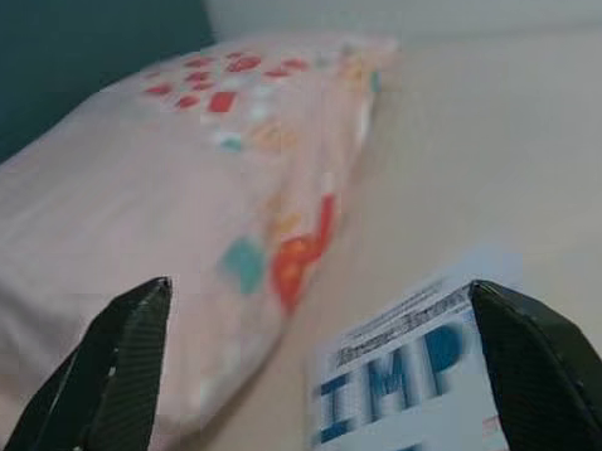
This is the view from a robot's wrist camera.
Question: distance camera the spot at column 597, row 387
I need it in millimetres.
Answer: about 76 mm

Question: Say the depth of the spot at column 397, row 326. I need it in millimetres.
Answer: about 310 mm

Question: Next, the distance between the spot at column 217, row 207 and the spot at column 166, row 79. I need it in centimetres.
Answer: about 23.4 cm

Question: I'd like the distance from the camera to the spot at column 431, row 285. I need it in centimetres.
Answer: about 32.8 cm

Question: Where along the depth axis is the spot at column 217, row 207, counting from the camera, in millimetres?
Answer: about 328 mm

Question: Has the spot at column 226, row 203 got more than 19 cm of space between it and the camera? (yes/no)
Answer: yes

